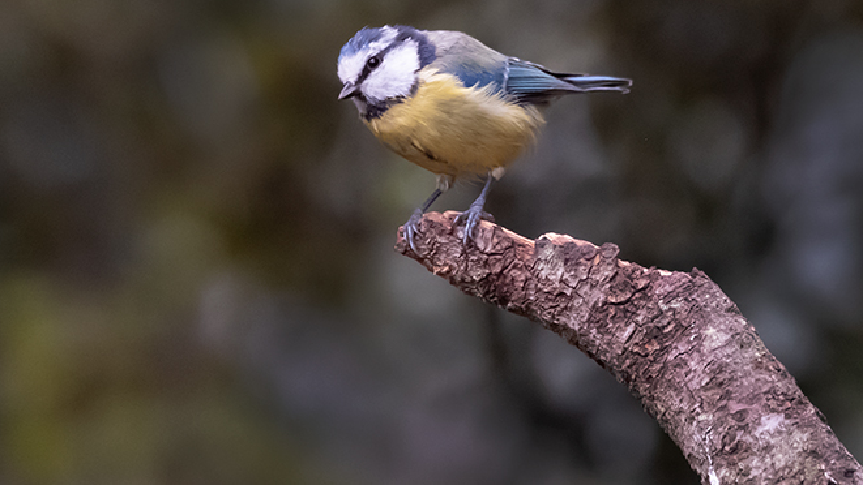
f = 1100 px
Operator: Camera-to-blue tit range? Answer in inches. No need to be exact.
Robot: The blue tit sits 15in from the camera.
